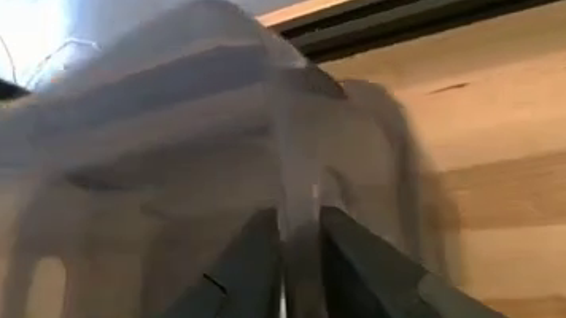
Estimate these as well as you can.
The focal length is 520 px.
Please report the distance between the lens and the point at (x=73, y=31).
2.127 meters.
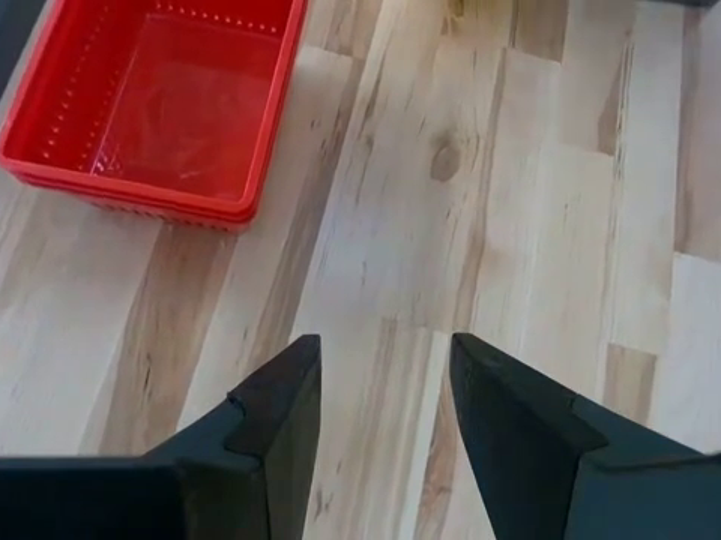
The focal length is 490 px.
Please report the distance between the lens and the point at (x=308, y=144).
0.304 meters.
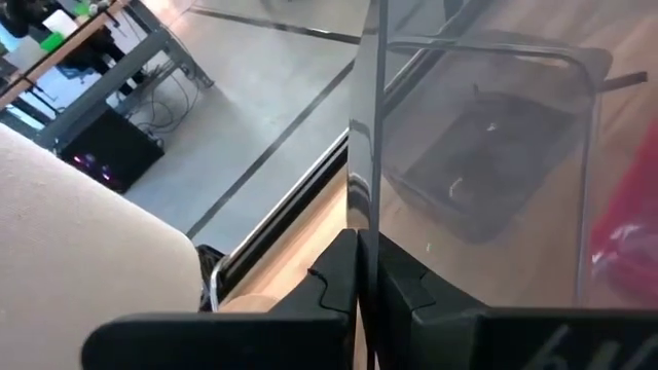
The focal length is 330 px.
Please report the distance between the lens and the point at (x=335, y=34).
2.449 meters.
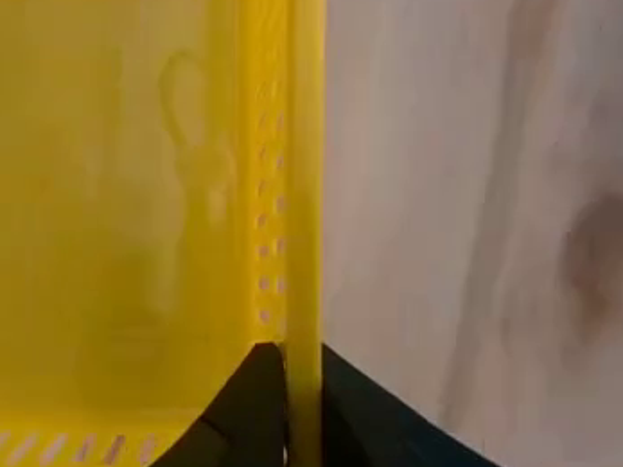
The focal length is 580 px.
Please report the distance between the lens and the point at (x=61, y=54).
0.152 meters.
